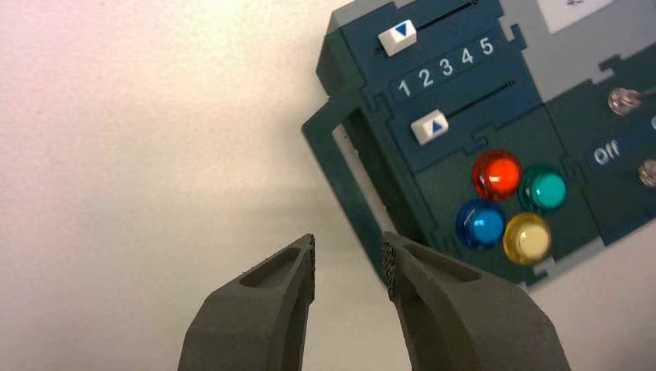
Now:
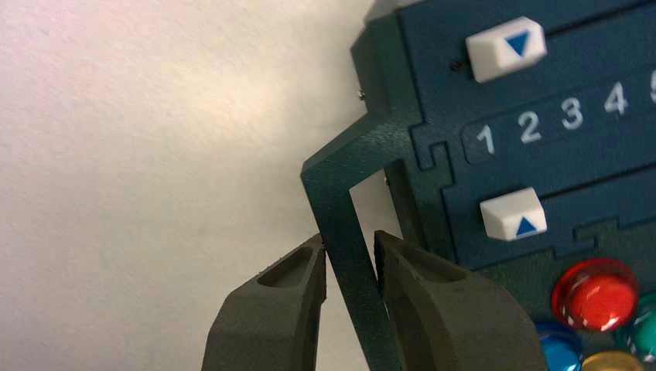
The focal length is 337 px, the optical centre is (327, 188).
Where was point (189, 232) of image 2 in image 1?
[198, 215]
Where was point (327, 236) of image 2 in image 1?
moved
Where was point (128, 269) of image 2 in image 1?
[150, 256]
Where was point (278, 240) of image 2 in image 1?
[269, 212]
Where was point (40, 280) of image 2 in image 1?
[73, 277]
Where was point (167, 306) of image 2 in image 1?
[183, 285]
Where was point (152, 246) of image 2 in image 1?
[169, 232]
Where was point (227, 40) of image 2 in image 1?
[219, 70]
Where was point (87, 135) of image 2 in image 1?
[117, 148]
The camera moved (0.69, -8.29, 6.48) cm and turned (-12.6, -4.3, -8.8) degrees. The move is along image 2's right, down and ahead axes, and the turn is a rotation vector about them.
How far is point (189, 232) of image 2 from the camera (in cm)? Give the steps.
Same point in image 1: (198, 215)
Lens distortion: small
Corrected for the turn = (198, 215) rotated by (12.6, 4.3, 8.8) degrees = (228, 123)
Disparity in y = 123 - 232 = -109 px
Pixels from centre = 123 - 188 = -65 px
Depth = (focal length × move down - pixels from centre × move ahead) / disparity = (337 × (-8.29) - (-65) × 6.48) / (-109) = (-2793.73 - (-421.2)) / (-109) = -2372.53 / (-109) = 21.8 cm
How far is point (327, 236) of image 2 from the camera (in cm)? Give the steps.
Same point in image 1: it moved, so can't triangulate
Depth by eye ≈ 12.5 cm
